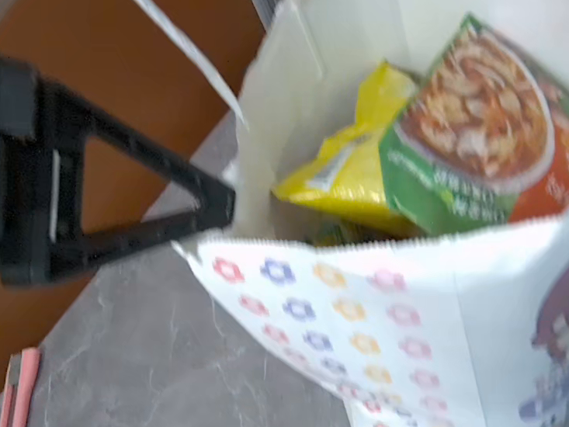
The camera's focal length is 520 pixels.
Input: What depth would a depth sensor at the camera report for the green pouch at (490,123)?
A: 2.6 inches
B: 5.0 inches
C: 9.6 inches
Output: C
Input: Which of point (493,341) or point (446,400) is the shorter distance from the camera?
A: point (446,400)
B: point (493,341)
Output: B
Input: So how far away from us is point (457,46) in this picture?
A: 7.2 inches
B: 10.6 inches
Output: B
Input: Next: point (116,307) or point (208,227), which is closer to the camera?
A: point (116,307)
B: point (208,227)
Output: B
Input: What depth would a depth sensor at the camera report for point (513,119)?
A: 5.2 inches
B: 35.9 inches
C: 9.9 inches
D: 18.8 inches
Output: C
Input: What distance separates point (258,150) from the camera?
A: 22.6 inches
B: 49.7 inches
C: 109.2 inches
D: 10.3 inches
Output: D
